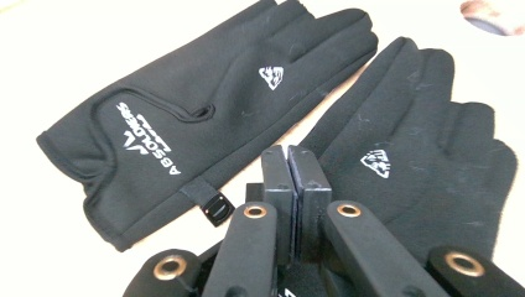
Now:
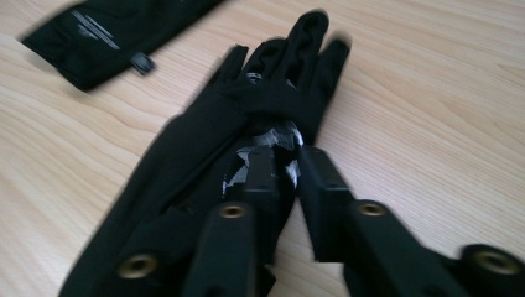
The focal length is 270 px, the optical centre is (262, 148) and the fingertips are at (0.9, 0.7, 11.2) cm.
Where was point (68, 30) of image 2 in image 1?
[110, 140]
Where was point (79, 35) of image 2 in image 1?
[125, 151]
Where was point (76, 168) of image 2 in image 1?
out of view
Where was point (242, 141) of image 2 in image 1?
out of view
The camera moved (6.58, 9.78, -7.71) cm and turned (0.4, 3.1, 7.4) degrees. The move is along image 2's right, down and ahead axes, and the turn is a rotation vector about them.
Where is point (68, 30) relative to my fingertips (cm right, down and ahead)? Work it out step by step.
Same point in image 1: (110, 140)
Lens distortion: small
Without the rotation = (110, 140) rotated by (-0.4, -3.1, -7.4) degrees = (91, 163)
Parallax in y = 163 - 30 = 133 px
Pixels from centre = 163 - 148 = 15 px
Depth = (focal length · move down - pixels from centre · move ahead) / parallax = (270 · 9.78 - 15 · (-7.71)) / 133 = (2640.6 - (-115.65)) / 133 = 2756.25 / 133 = 20.7 cm
Right of the camera ≈ -15.0 cm
Down from the camera ≈ -9.2 cm
From the fingertips = (right, down, depth) - fingertips = (-15.0, -9.2, 20.7) - (0.9, 0.7, 11.2) = (-15.9, -9.9, 9.5) cm
Is that point where the fingertips would close? no
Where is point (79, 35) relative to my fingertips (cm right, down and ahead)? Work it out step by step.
Same point in image 1: (125, 151)
Lens distortion: small
Without the rotation = (125, 151) rotated by (-0.4, -3.1, -7.4) degrees = (108, 172)
Parallax in y = 172 - 35 = 137 px
Pixels from centre = 172 - 148 = 24 px
Depth = (focal length · move down - pixels from centre · move ahead) / parallax = (270 · 9.78 - 24 · (-7.71)) / 137 = (2640.6 - (-185.04)) / 137 = 2825.64 / 137 = 20.6 cm
Right of the camera ≈ -14.1 cm
Down from the camera ≈ -8.7 cm
From the fingertips = (right, down, depth) - fingertips = (-14.1, -8.7, 20.6) - (0.9, 0.7, 11.2) = (-15.0, -9.4, 9.4) cm
Is that point where the fingertips would close? no
